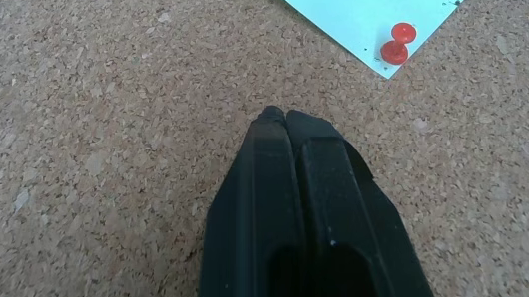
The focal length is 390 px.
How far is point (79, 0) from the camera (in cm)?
13.3
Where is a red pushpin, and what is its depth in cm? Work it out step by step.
Position in the image: (398, 44)
Edges: (389, 62), (410, 25)
Span in the image = sqrt((410 - 389)**2 + (62 - 25)**2) = 43 px
Actual span ~ 1.3 cm
Depth = focal length * actual span / span in the image = 390 * 1.3 / 43 = 11.8 cm
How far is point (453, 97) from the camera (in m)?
0.115
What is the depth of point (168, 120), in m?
0.107
